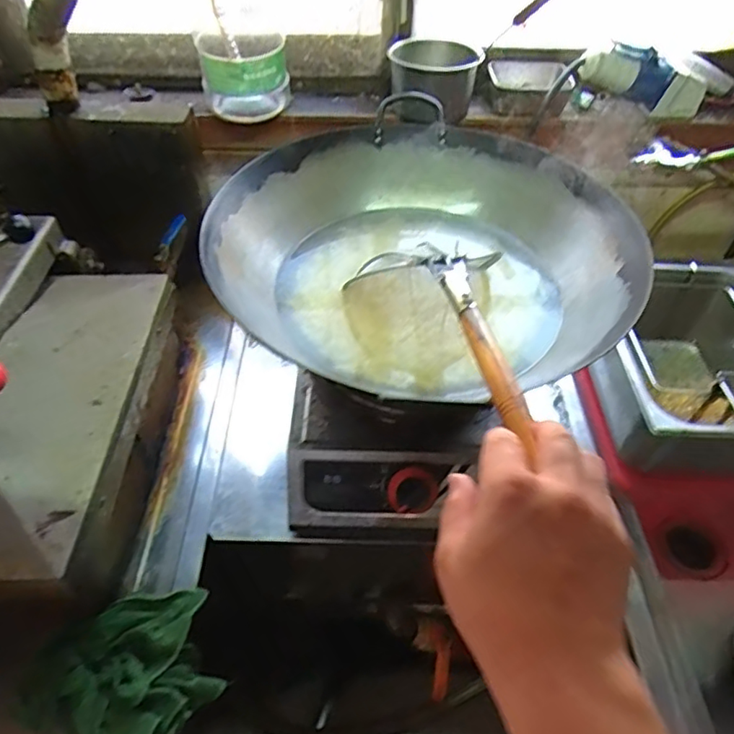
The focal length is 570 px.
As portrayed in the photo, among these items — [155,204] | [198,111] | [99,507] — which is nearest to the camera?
[99,507]

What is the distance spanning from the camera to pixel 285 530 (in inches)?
28.37

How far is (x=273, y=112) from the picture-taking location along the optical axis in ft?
3.340

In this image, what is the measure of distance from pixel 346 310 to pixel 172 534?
369mm

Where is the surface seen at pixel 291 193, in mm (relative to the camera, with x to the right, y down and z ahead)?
(-104, -238, 790)

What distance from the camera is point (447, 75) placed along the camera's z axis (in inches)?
37.97

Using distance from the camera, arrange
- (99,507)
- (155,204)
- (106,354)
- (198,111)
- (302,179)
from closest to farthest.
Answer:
(99,507), (106,354), (302,179), (198,111), (155,204)

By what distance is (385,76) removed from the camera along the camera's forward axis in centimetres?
109.8

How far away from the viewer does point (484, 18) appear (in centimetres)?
107.9

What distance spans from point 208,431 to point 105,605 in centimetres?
28.3

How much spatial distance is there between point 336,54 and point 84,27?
43.1 centimetres

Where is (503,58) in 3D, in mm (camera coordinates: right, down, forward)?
(240, -543, 1021)

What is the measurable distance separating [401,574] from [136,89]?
96.3 cm

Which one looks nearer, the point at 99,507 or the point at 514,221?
the point at 99,507

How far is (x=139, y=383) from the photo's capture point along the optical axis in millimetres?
732

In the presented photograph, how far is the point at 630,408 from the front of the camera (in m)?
0.787

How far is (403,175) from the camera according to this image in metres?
0.857

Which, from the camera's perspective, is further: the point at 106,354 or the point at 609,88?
the point at 609,88

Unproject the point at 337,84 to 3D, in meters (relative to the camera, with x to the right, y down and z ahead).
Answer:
(-0.055, -0.524, 1.071)

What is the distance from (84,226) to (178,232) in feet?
1.094

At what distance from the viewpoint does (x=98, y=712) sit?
0.580m

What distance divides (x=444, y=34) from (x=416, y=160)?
1.261 ft
